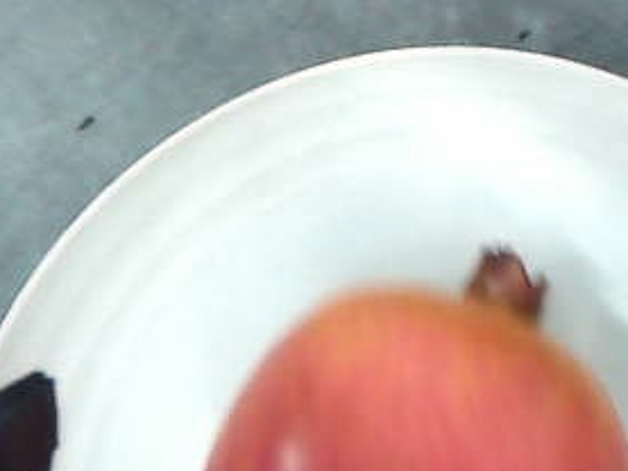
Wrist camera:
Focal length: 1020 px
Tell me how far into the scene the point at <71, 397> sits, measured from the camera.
Its depth is about 24.6 cm.

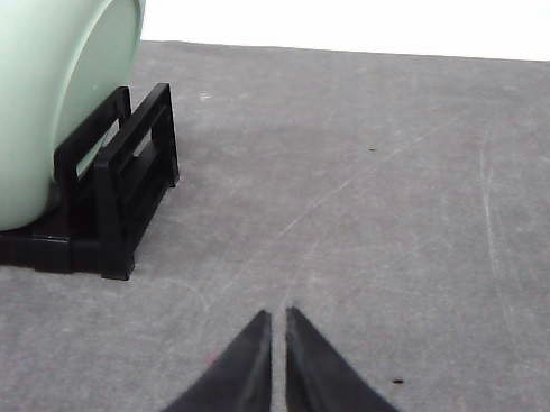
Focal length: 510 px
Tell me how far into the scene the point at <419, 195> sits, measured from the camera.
Its depth is about 38.3 cm.

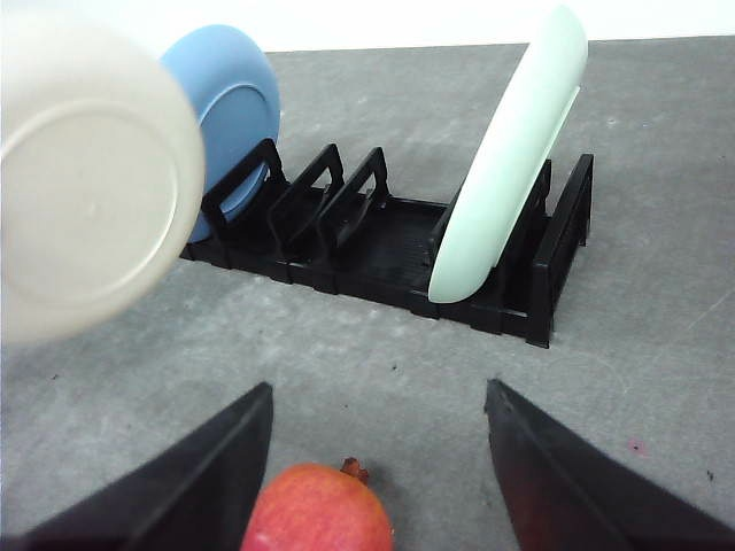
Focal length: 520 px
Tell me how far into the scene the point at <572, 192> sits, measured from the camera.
Its depth is about 34.3 cm.

